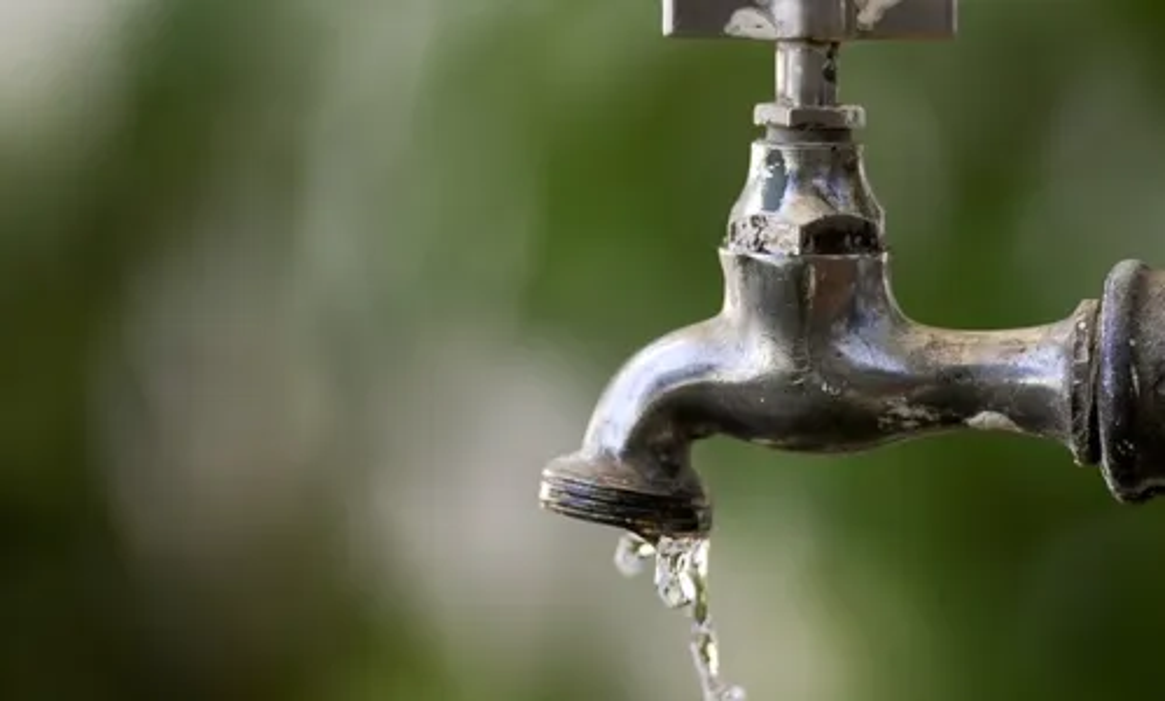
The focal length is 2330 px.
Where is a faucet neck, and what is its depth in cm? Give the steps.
Location: (806, 197)
Endpoints: (734, 206), (871, 192)
Apparent span = sqrt((871 - 734)^2 + (206 - 192)^2) = 138 px
Physical span ≈ 2.1 cm
Distance = focal length * physical span / apparent span = 2330 * 2.1 / 138 = 35.5 cm
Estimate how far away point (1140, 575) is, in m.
0.489
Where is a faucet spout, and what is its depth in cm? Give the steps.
Location: (811, 389)
Endpoints: (545, 473), (1091, 332)
Apparent span = sqrt((1091 - 545)^2 + (473 - 332)^2) = 564 px
Physical span ≈ 8.7 cm
Distance = focal length * physical span / apparent span = 2330 * 8.7 / 564 = 35.9 cm
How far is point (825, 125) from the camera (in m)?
0.355
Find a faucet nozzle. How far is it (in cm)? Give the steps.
Location: (626, 496)
Endpoints: (542, 480), (710, 512)
Apparent span = sqrt((710 - 542)^2 + (512 - 480)^2) = 171 px
Physical span ≈ 2.7 cm
Distance = focal length * physical span / apparent span = 2330 * 2.7 / 171 = 36.8 cm
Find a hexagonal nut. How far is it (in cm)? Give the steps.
Location: (804, 234)
Endpoints: (729, 232), (881, 237)
Apparent span = sqrt((881 - 729)^2 + (237 - 232)^2) = 152 px
Physical span ≈ 2.3 cm
Distance = focal length * physical span / apparent span = 2330 * 2.3 / 152 = 35.3 cm
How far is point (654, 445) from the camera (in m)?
0.370
